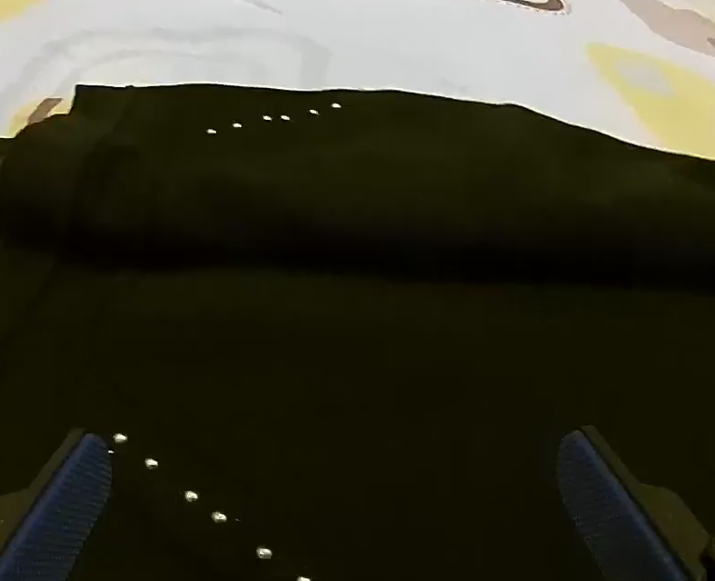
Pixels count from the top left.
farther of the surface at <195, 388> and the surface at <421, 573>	surface at <195, 388>
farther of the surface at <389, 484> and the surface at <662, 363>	surface at <662, 363>
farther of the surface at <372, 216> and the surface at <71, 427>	surface at <372, 216>
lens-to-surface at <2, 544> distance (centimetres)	6.5
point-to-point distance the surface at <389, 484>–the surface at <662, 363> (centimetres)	14.1
